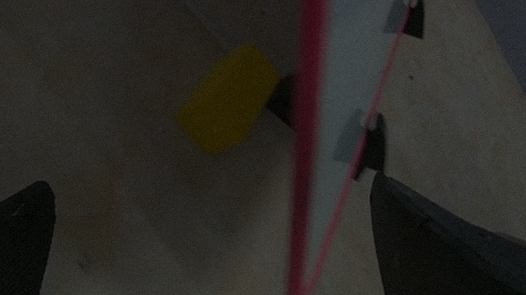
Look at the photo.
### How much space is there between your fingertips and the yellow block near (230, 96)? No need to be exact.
10 cm

